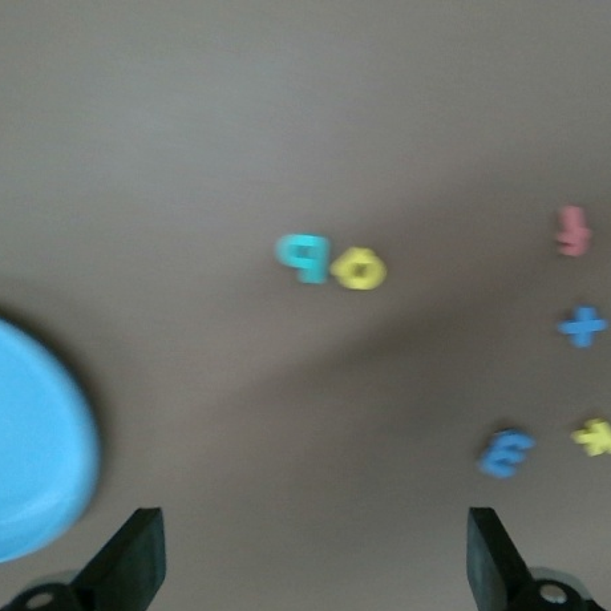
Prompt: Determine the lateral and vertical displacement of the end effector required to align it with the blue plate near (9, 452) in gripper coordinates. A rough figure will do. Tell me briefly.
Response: Go 9 in left and 2 in down.

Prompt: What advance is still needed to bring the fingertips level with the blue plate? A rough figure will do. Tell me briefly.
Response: Roughly 8 in.

